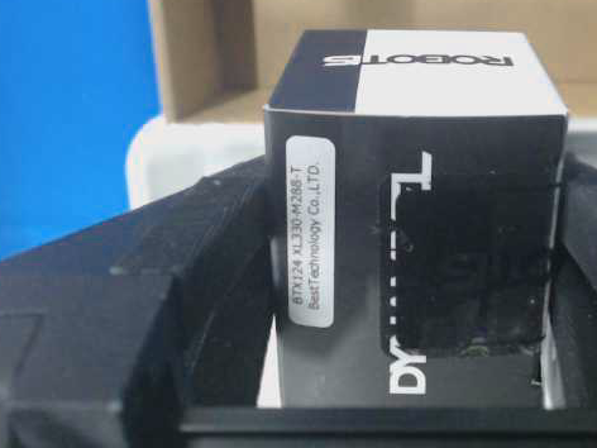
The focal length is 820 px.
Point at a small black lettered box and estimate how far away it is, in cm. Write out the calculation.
Location: (415, 141)
Edges: (275, 217), (554, 217)
Apparent size = 554 − 275 = 279 px
Physical size ≈ 4.5 cm
Distance from the camera = focal length × physical size ÷ apparent size = 820 × 4.5 ÷ 279 = 13.2 cm
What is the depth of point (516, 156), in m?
0.130
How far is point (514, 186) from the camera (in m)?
0.131
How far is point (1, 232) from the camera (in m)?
0.468
